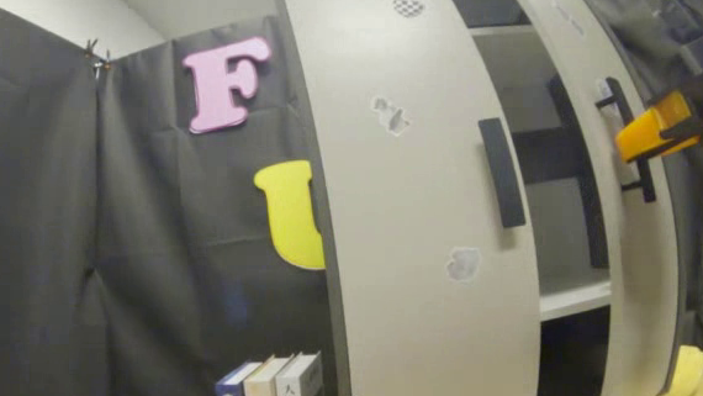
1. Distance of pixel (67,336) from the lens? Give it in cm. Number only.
74.5
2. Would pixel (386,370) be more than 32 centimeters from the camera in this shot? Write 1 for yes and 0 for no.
1
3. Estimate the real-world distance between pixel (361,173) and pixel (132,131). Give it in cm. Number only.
93.6
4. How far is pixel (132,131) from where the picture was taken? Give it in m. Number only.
1.102
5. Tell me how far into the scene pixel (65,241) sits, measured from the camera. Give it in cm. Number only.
84.0
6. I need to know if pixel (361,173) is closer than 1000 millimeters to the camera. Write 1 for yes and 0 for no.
1
